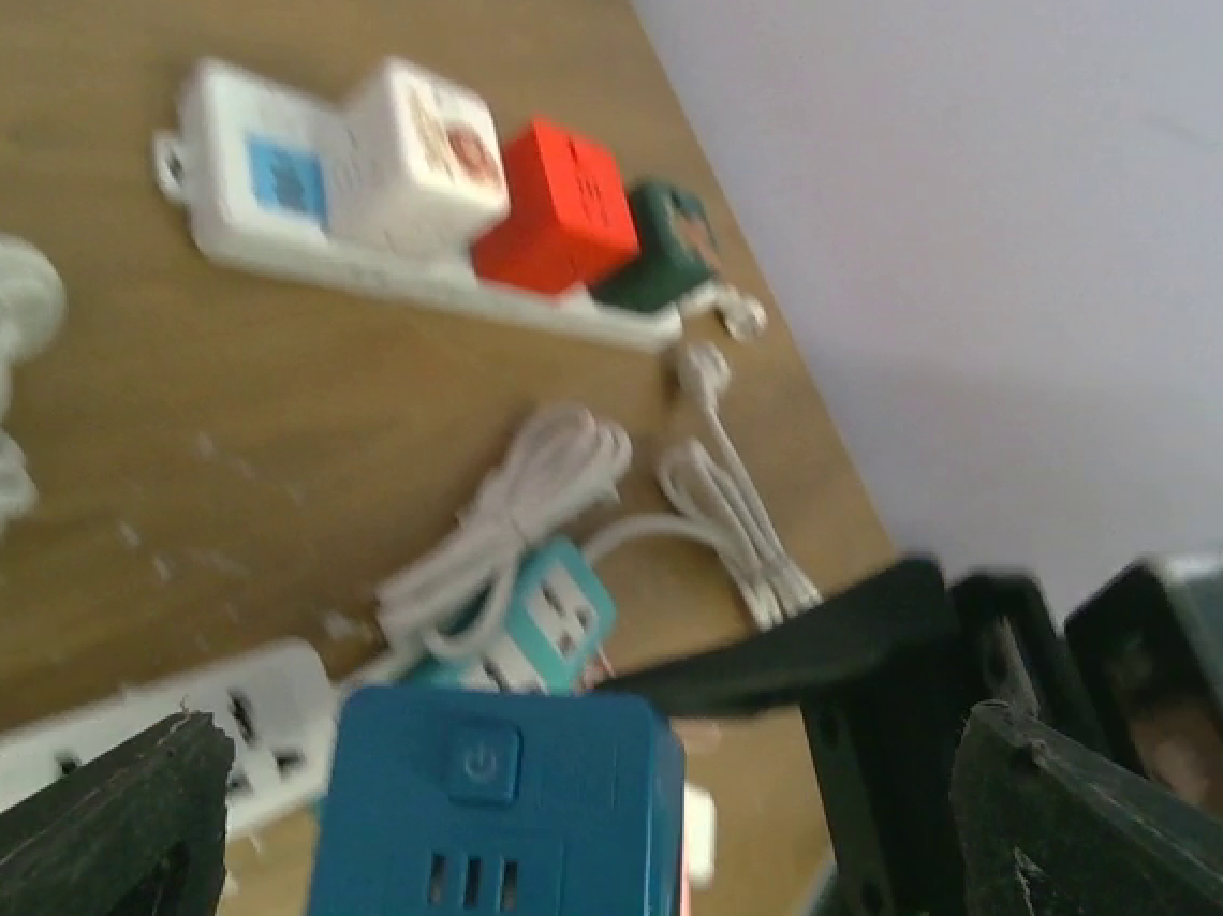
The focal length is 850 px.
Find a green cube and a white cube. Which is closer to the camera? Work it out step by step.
Green cube: pixel (679, 256), depth ≈ 44.8 cm
White cube: pixel (410, 149), depth ≈ 32.3 cm
Comparison: 32.3 < 44.8
Closer to the camera: white cube
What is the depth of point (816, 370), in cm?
79.1
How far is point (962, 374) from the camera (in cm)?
72.0
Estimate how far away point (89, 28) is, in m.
0.34
